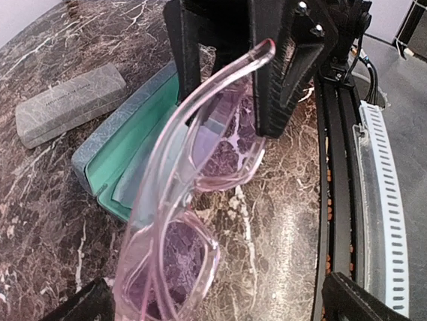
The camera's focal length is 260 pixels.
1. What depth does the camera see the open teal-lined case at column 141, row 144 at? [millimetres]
around 278mm
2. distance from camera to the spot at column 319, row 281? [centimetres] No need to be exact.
around 22cm
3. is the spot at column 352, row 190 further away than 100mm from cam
yes
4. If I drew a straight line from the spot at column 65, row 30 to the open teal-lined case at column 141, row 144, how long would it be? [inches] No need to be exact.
around 17in
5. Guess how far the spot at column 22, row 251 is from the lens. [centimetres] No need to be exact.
around 21cm
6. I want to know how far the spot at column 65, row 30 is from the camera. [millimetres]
around 466mm
